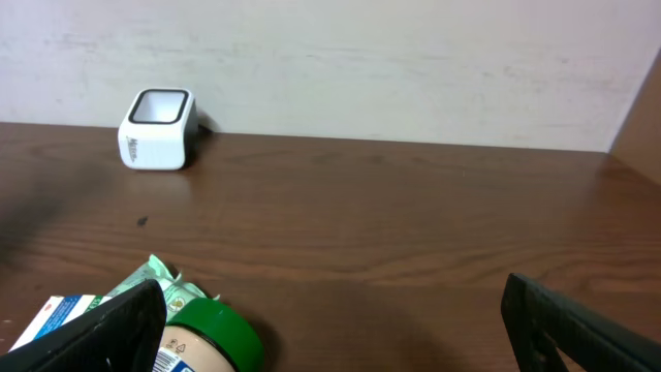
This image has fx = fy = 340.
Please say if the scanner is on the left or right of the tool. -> left
